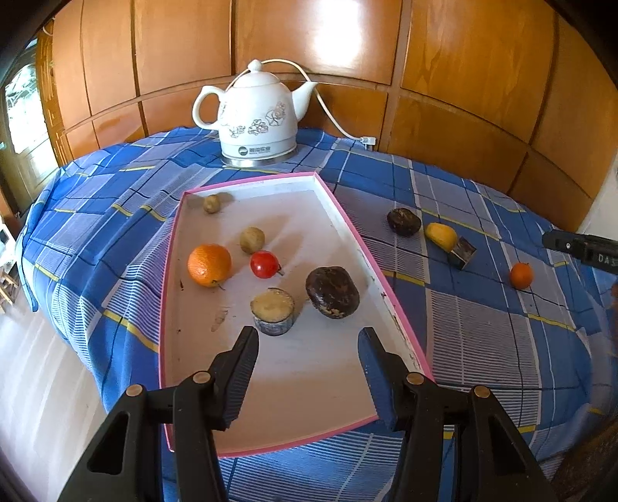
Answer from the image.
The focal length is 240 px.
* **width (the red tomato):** 1.0 inches.
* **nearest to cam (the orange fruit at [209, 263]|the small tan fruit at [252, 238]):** The orange fruit.
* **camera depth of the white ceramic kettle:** 12.7 inches.
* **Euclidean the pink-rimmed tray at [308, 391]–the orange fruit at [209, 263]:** 5.2 inches.
